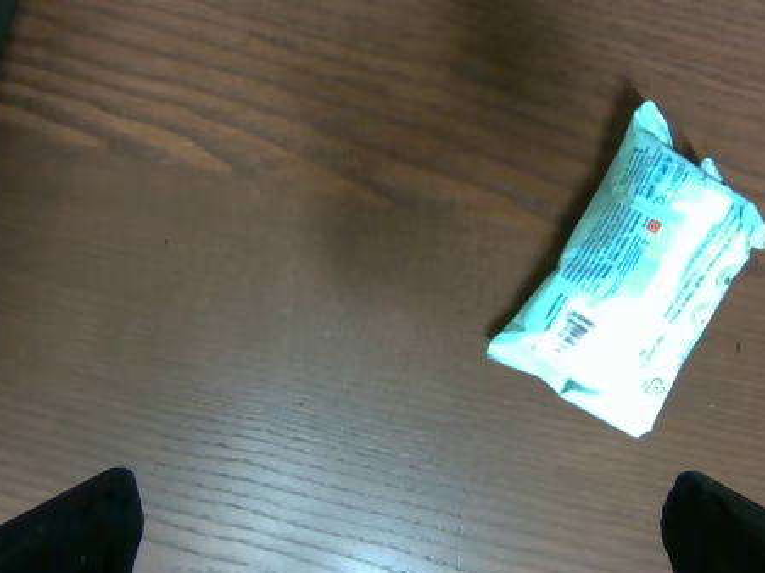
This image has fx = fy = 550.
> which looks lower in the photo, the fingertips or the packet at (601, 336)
the fingertips
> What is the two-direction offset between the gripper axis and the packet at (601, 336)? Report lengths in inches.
3.5 inches to the right; 1.8 inches down
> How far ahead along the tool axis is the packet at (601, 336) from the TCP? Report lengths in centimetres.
13.9 centimetres
